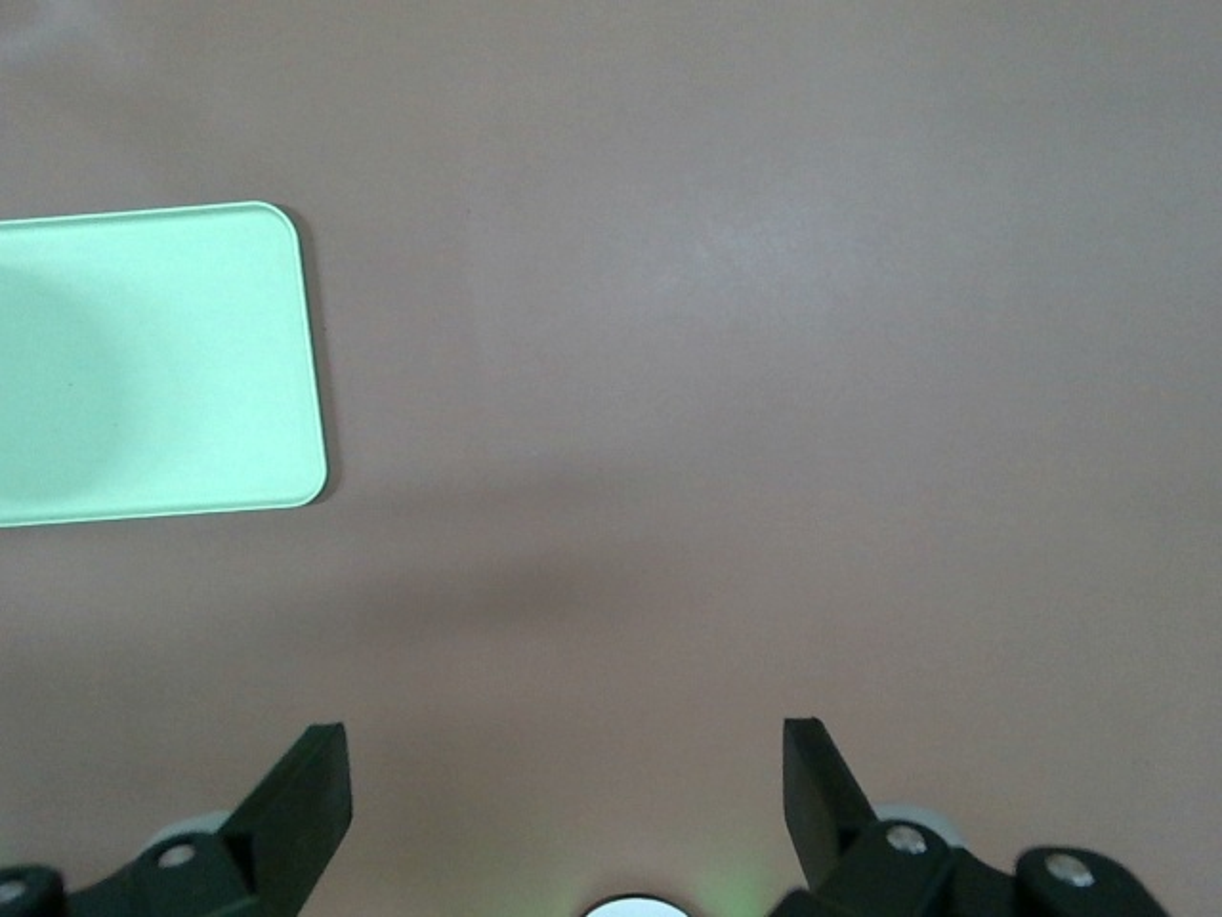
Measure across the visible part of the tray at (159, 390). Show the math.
Real span ≈ 26.7 cm
Edges: (144, 211), (164, 514)
Apparent span = √((164 - 144)² + (514 - 211)²) = 304 px
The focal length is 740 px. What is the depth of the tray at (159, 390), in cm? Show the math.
Depth = focal length × real span / apparent span = 740 × 26.7 / 304 = 65.0 cm
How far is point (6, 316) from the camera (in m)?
0.644
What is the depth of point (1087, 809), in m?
0.703
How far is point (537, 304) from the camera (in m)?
0.642
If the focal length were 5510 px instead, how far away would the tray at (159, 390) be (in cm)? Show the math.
Depth = focal length × real span / apparent span = 5510 × 26.7 / 304 = 483.9 cm
